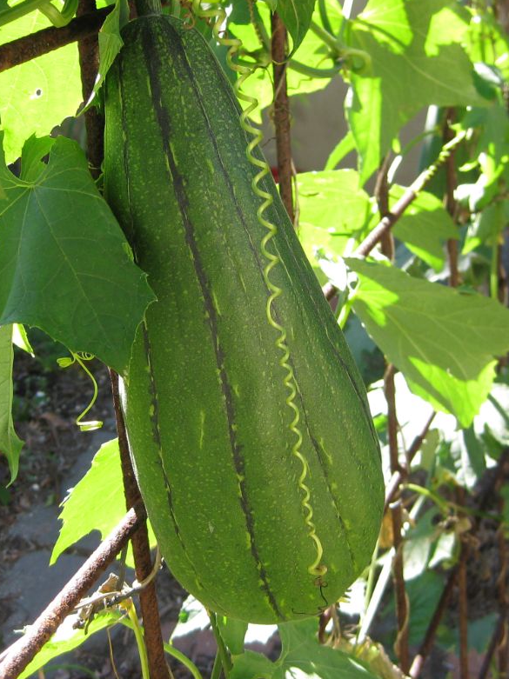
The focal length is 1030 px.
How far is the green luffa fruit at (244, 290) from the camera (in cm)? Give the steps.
Edges: (148, 14), (301, 618)
True span ~ 39.7 cm
Apparent span = sqrt((301 - 148)**2 + (618 - 14)**2) = 623 px
Depth = focal length * true span / apparent span = 1030 * 39.7 / 623 = 65.6 cm
